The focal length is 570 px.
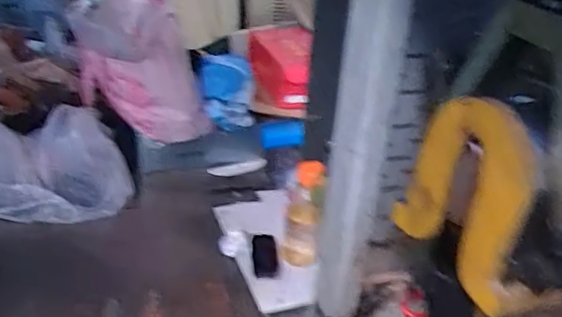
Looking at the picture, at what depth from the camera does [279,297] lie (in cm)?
100.4

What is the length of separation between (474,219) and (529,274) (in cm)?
6.6

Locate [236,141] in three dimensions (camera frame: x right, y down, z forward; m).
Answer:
(-0.104, -0.040, 1.331)

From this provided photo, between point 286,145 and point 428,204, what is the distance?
845mm

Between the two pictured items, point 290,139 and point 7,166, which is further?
point 290,139

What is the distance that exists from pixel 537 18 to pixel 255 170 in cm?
94.1

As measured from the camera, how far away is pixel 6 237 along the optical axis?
1.154 metres

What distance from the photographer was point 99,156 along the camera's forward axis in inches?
47.99

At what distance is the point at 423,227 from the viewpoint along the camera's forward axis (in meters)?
0.577

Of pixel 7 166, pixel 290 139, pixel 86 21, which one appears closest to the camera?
pixel 86 21

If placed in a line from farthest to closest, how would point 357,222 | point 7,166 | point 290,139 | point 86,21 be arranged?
point 290,139 > point 7,166 > point 86,21 > point 357,222

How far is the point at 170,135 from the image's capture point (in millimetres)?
1252

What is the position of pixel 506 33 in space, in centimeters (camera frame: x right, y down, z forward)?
(19.9, -11.0, 50.2)

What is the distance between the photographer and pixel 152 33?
4.146ft

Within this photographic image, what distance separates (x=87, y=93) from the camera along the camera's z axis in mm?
1490

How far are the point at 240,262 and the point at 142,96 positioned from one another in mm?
398

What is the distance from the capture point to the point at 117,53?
1.137 meters

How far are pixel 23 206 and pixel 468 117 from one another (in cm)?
96.1

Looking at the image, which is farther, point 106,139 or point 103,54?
point 106,139

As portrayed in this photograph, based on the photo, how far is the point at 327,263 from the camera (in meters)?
0.792

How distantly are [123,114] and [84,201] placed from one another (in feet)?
0.695

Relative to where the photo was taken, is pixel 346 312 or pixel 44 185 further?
pixel 44 185

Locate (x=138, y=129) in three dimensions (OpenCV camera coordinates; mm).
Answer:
(-320, -66, 1276)
